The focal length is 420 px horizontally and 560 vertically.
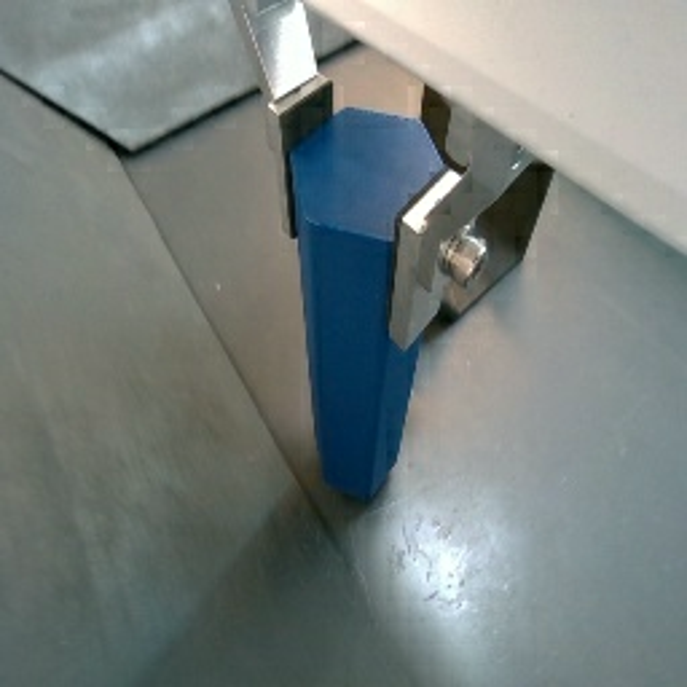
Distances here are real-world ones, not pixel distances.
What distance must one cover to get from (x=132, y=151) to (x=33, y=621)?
355mm

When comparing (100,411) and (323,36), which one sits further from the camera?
(323,36)

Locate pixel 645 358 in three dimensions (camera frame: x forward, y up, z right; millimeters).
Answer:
(289, -8, 216)

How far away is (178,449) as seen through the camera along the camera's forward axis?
20.4 centimetres

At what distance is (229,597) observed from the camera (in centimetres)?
17.1

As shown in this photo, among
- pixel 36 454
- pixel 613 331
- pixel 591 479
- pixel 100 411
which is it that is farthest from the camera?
pixel 613 331

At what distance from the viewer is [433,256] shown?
0.115 meters

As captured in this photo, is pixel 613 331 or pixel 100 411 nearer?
pixel 100 411

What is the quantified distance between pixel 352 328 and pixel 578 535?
0.182m

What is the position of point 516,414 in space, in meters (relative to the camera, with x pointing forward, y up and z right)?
(0.272, -0.035, 0.118)

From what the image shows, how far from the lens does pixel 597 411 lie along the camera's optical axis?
0.890 ft

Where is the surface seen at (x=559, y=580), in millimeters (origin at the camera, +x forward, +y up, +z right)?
(227, -98, 122)

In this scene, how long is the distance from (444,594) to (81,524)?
0.176m

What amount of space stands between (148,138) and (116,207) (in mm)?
103

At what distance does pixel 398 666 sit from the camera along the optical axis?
0.690 feet

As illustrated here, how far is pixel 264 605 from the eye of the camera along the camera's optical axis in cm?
17.8

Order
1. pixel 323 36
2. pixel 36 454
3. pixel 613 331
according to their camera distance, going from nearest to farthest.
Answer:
pixel 36 454 → pixel 613 331 → pixel 323 36

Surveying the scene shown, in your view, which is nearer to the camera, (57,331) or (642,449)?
(57,331)

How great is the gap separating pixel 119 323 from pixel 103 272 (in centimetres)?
4.0

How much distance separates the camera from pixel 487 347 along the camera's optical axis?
0.296 m

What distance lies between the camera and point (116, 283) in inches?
10.27

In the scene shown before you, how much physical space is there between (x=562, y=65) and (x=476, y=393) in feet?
0.760

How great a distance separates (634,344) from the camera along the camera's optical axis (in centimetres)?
29.4
